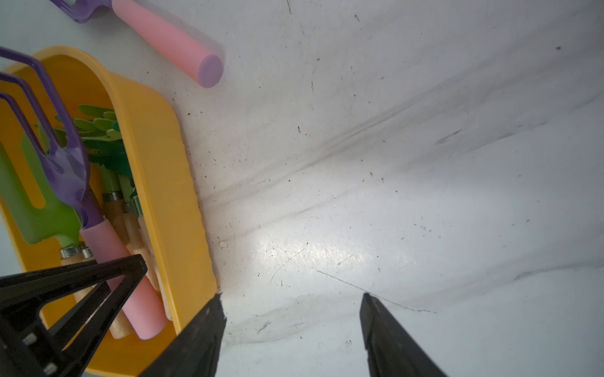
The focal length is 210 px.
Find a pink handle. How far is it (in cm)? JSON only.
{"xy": [200, 63], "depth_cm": 15.6}
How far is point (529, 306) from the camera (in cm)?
15.2
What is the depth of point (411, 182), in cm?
15.6
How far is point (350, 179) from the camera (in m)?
0.167
